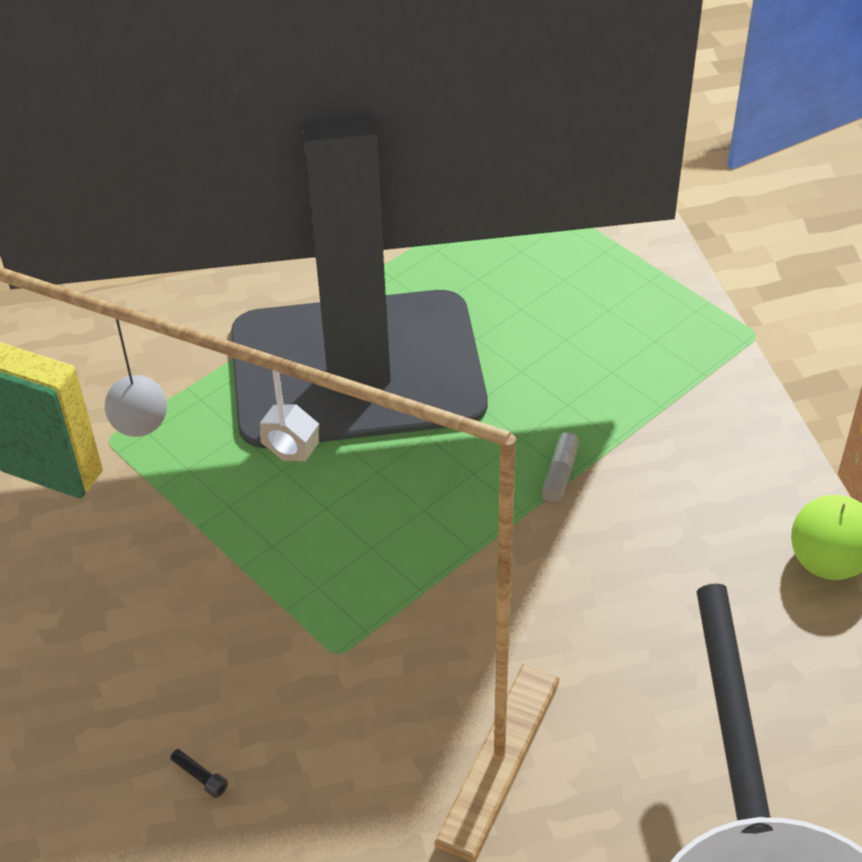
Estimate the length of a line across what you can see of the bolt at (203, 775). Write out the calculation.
True span ~ 4.8 cm
Opposite edges: (172, 752), (224, 791)
Span in the image = sqrt((224 - 172)**2 + (791 - 752)**2) = 65 px
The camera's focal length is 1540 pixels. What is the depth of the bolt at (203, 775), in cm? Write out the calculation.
Distance from the camera = focal length * true span / span in the image = 1540 * 4.8 / 65 = 113.7 cm
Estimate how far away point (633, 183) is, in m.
1.27
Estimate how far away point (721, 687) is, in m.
1.03
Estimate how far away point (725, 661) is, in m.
1.04
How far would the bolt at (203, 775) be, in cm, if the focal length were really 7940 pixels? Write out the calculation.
Distance from the camera = focal length * true span / span in the image = 7940 * 4.8 / 65 = 586.3 cm
